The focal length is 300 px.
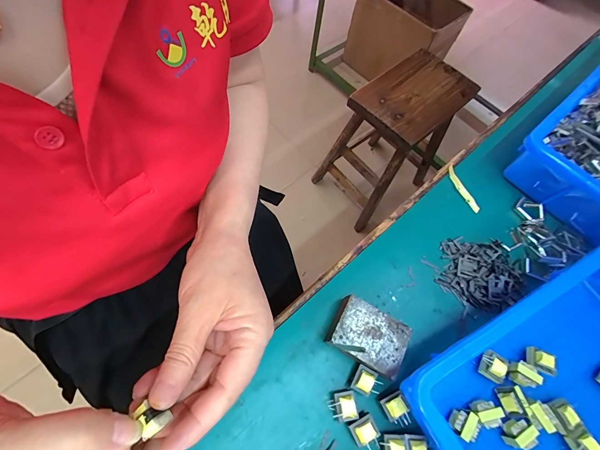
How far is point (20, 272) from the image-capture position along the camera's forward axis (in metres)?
0.151

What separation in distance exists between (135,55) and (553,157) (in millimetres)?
355

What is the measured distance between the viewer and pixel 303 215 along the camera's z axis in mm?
1137

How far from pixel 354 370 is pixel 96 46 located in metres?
0.270

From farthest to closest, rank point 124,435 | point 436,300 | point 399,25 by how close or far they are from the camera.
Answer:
point 399,25, point 436,300, point 124,435

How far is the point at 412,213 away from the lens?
33.2cm

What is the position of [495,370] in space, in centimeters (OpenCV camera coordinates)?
(15.5, 11.6, 25.6)

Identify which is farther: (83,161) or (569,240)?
(569,240)

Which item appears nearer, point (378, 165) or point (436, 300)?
point (436, 300)

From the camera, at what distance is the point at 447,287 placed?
0.297 m

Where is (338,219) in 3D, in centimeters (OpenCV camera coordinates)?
(13.9, -2.4, 113.1)

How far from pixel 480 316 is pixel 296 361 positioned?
0.173 m

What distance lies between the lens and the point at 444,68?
2.794 feet

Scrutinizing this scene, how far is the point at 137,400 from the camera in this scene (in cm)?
17.9

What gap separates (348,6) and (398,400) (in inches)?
58.18

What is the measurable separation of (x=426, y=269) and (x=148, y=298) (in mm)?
285

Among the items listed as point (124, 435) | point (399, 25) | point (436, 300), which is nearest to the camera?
point (124, 435)

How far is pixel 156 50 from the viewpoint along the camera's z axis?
160mm

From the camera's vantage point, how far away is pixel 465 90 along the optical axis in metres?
0.794

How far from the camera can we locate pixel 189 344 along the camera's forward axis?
18.4 centimetres

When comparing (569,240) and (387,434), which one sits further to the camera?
(569,240)

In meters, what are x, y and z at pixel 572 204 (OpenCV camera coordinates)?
(0.274, -0.021, 0.322)
